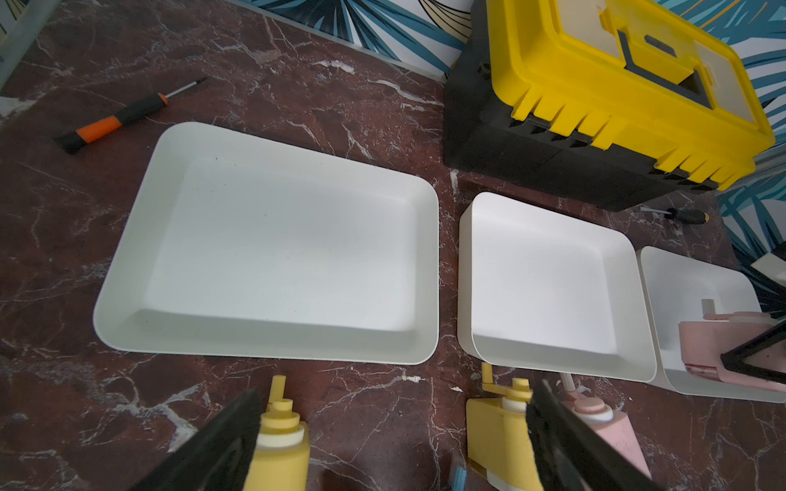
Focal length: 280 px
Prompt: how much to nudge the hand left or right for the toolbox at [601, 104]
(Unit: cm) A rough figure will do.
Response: right 20

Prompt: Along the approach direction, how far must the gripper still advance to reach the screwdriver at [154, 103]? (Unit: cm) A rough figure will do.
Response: 25

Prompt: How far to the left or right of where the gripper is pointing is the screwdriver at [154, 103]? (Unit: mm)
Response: left 240

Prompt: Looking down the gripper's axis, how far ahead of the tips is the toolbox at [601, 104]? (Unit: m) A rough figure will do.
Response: 0.22

